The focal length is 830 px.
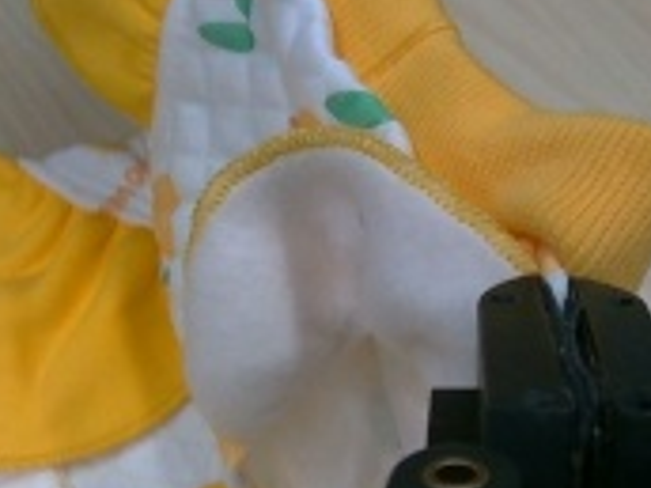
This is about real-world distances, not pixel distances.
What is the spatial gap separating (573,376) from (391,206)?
30mm

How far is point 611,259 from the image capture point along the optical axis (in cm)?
9.2

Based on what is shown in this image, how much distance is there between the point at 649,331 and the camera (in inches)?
3.17

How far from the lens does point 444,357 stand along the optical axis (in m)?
0.10

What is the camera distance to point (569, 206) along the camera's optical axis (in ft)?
0.29

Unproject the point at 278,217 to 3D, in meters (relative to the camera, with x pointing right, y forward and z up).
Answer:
(-0.005, 0.104, 0.003)

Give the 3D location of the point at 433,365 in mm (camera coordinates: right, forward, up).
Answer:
(13, 98, -15)

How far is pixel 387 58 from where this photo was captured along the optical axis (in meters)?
0.12

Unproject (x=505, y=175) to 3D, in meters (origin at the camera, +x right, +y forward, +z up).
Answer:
(0.021, 0.095, 0.008)

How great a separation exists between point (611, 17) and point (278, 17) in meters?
0.21

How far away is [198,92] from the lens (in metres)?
0.15

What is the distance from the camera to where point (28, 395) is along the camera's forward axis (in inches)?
8.67

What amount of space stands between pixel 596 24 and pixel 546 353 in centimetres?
24.9

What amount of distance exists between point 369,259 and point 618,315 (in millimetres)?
31

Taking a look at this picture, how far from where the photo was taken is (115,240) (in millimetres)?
244

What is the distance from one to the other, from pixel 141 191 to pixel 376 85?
5.77 inches

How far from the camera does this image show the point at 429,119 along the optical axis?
0.353 ft
